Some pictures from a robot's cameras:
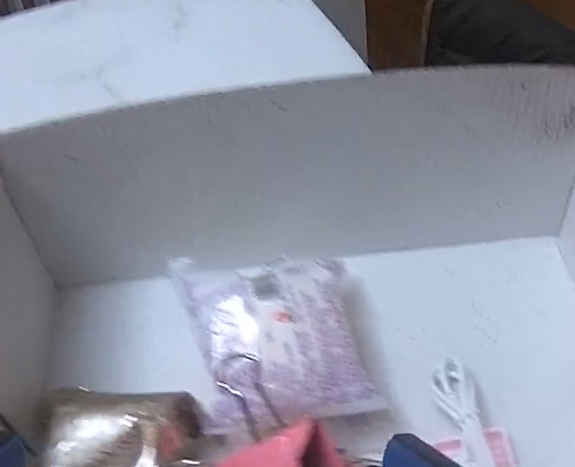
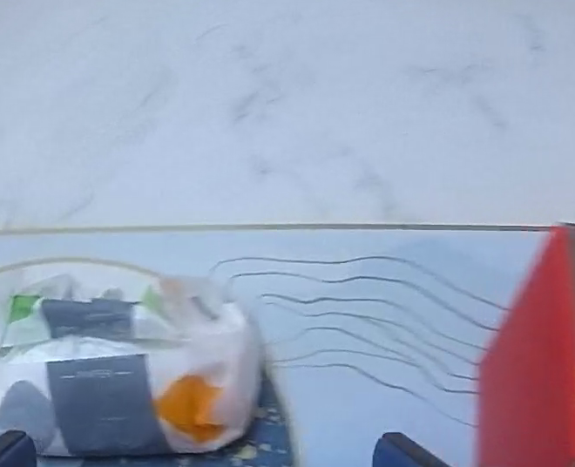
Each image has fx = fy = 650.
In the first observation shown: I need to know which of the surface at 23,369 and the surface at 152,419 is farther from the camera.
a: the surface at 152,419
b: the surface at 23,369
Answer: b
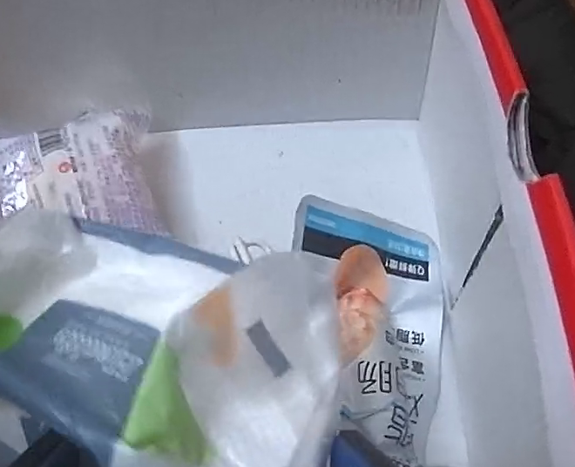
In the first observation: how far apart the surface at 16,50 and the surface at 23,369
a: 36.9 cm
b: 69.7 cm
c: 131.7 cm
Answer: a
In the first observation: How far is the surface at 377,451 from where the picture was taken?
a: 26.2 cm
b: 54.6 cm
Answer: a
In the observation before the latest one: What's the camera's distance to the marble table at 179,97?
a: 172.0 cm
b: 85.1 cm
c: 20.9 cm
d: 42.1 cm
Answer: d
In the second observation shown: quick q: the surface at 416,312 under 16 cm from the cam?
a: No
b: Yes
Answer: a
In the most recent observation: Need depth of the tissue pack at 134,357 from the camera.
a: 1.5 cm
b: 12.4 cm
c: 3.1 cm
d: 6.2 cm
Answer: b
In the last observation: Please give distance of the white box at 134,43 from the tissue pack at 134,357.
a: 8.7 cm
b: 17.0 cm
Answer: b
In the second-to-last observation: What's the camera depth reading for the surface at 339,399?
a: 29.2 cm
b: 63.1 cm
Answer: a
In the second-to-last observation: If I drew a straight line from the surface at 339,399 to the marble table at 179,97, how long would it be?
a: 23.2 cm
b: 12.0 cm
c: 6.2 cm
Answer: a
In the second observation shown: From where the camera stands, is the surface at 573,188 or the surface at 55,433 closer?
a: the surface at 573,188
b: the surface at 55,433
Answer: b
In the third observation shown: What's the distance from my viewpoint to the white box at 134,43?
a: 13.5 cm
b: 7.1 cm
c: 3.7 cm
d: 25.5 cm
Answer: d
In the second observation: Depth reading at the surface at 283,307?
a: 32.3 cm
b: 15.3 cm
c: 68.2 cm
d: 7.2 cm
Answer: a
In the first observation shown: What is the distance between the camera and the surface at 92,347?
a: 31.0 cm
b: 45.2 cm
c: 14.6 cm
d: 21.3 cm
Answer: a
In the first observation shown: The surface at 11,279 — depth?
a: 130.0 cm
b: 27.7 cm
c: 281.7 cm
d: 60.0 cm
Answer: b
